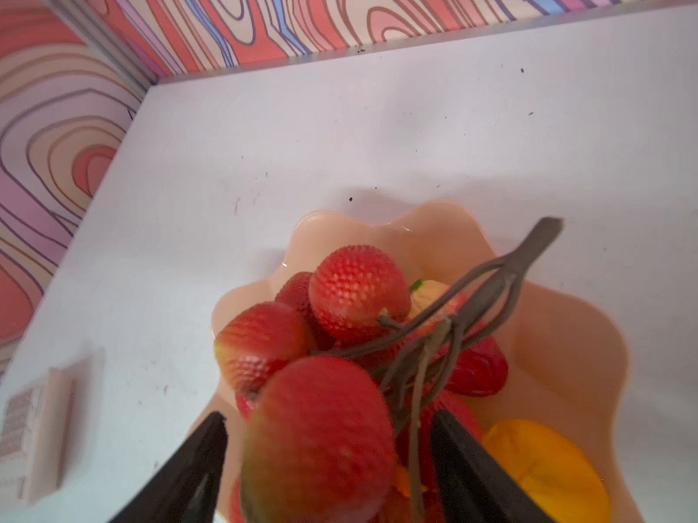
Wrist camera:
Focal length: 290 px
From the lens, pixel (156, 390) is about 11 inches away.
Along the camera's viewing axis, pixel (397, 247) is 9 inches out.
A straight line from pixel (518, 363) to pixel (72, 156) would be 27 inches long.
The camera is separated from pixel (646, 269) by 8 inches.
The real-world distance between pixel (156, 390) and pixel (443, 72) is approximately 17 inches.
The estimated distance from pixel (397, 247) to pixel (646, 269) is 6 inches.
